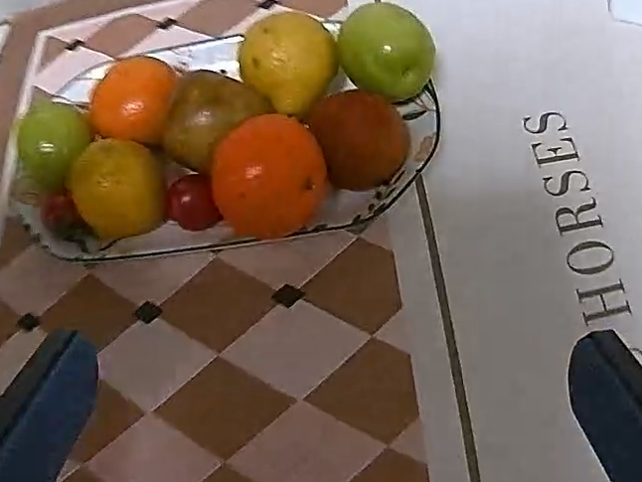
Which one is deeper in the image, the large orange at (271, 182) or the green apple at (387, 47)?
the green apple

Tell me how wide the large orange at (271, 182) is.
around 5.8 centimetres

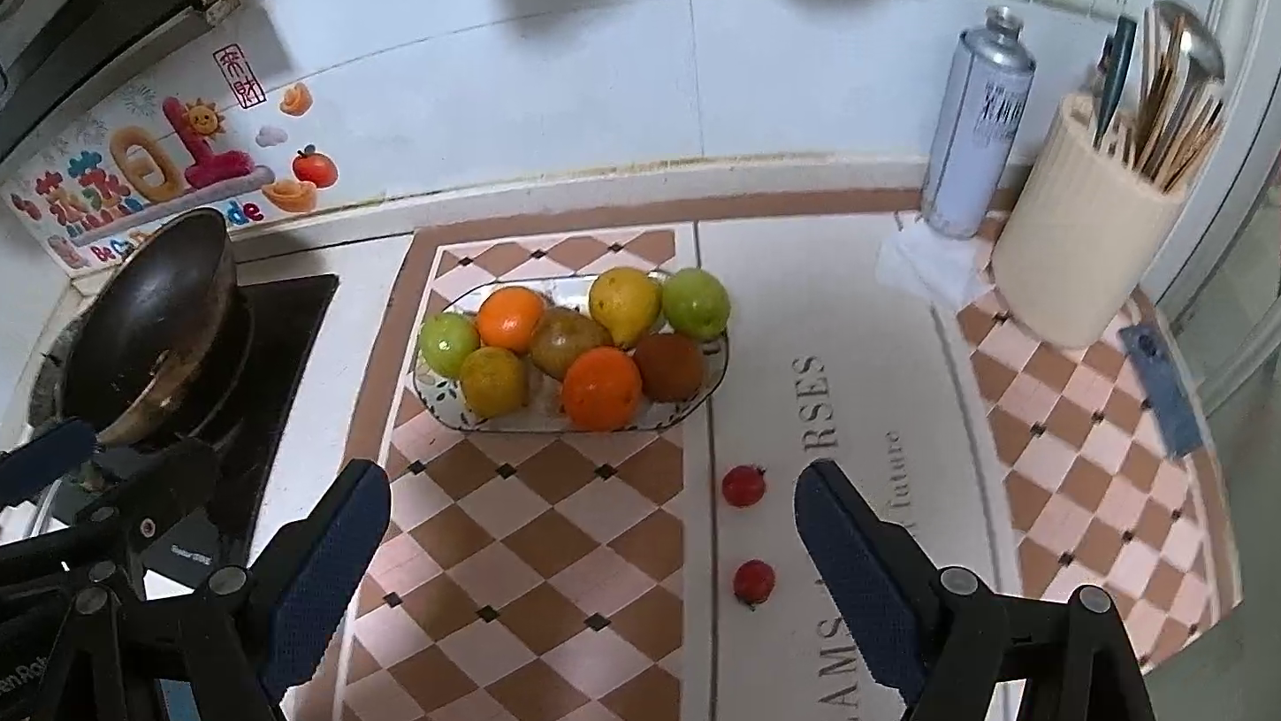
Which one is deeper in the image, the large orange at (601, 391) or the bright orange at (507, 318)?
the bright orange

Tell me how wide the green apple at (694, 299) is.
around 5.4 centimetres

